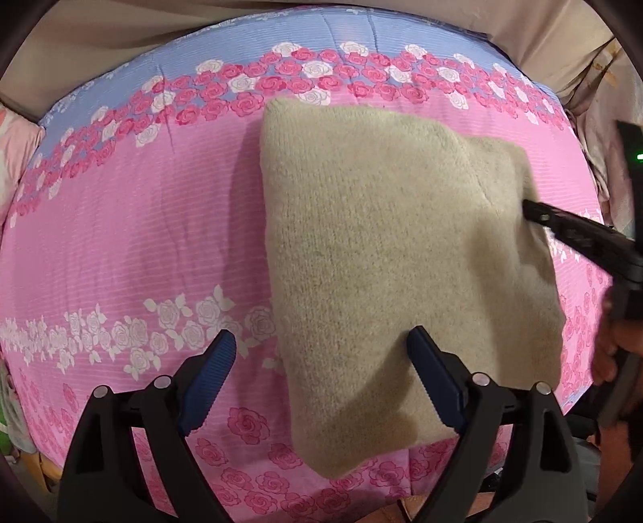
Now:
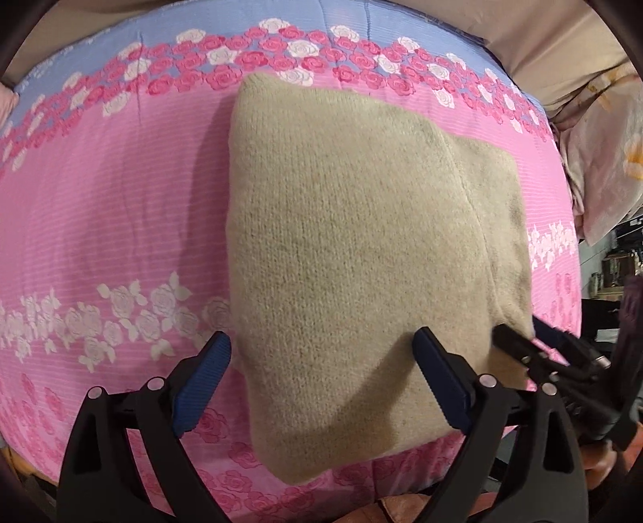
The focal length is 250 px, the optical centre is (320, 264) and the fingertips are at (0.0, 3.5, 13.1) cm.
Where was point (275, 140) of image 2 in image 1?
[303, 159]
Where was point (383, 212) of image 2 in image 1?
[405, 215]
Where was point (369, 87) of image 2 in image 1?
[383, 99]
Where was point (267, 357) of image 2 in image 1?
[307, 351]
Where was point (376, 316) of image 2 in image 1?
[404, 309]
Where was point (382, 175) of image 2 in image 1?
[402, 182]
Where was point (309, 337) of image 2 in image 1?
[345, 330]
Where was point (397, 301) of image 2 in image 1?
[424, 294]
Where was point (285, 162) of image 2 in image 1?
[314, 179]
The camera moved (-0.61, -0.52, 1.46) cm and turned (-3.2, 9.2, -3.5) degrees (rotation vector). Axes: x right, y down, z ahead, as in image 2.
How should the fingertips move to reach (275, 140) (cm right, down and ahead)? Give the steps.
Same point in image 1: (303, 159)
Lens distortion: too large to triangulate
Depth ≈ 14.4 cm
Right of the camera ≈ -2.9 cm
Down from the camera ≈ -7.9 cm
From the fingertips = (right, down, depth) - fingertips = (-2.9, -7.9, 14.4) - (0.0, 3.5, 13.1) = (-2.9, -11.4, 1.3) cm
Between the fingers? no
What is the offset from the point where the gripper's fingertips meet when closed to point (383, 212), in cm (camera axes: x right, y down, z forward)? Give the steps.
Same point in image 1: (405, 215)
Lens distortion: too large to triangulate
Depth ≈ 15.3 cm
Right of the camera ≈ 4.0 cm
Down from the camera ≈ -3.3 cm
From the fingertips = (right, down, depth) - fingertips = (4.0, -3.3, 15.3) - (0.0, 3.5, 13.1) = (4.0, -6.8, 2.2) cm
Between the fingers? no
